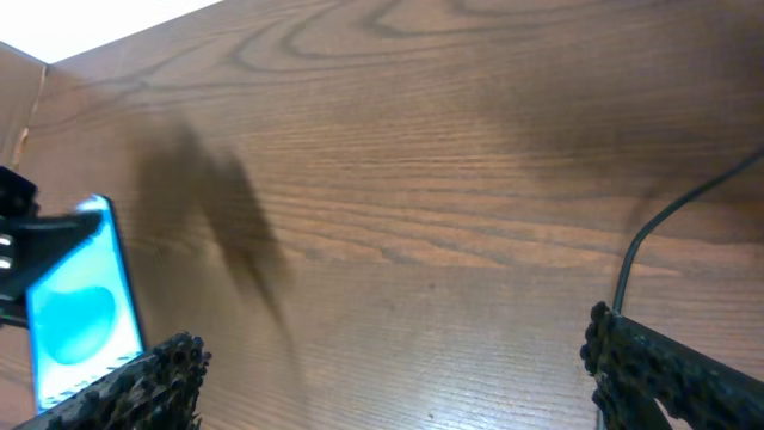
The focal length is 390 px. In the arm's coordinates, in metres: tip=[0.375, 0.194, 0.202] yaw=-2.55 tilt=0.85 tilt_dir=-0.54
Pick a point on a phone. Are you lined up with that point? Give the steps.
Phone: pixel (86, 338)
Where the gripper would land, going straight down: (508, 345)
Error right in the image ≈ -0.261 m
Error up in the image ≈ 0.002 m
Image right, in the arm's axes = (cos(yaw), sin(yaw)) = (cos(-2.55), sin(-2.55)) = (-0.830, -0.558)
Image up, in the arm's axes = (-sin(yaw), cos(yaw)) = (0.558, -0.830)
Move = error right · image right + error up · image up = -0.261 · (-0.830, -0.558) + 0.002 · (0.558, -0.830) = (0.218, 0.144) m
Target = tip + move = (0.375, 0.194) + (0.218, 0.144) = (0.593, 0.338) m
Length of the move = √(0.218² + 0.144²) = 0.261 m
Lined up (within 0.02 m)? 0.261 ≥ 0.02, so no
